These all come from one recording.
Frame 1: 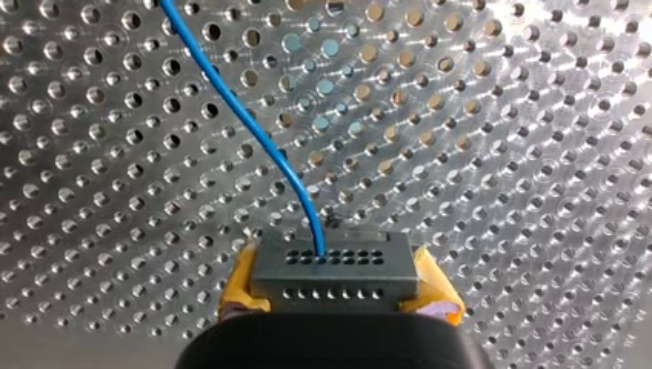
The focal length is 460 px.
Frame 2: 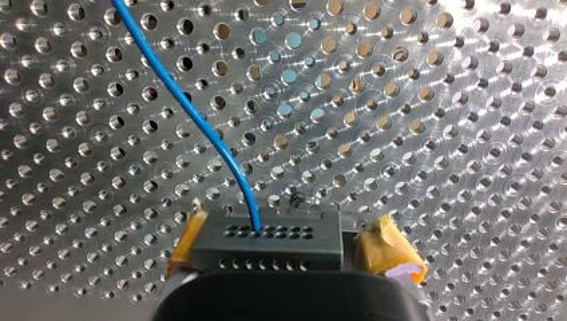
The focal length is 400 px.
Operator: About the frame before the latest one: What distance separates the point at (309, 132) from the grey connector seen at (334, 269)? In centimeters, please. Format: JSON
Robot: {"value_cm": 14.3}
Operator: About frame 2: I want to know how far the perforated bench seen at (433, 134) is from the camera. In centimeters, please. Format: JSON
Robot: {"value_cm": 24.4}
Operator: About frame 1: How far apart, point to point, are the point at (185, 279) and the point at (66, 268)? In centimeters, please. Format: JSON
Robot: {"value_cm": 7.2}
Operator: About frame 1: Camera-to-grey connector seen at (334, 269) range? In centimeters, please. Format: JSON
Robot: {"value_cm": 12.4}
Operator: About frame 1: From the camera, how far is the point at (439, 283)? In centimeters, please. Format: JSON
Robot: {"value_cm": 12.7}
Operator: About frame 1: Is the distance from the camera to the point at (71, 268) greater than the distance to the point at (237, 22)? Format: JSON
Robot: {"value": true}
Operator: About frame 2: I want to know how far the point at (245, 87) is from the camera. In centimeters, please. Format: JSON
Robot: {"value_cm": 23.6}
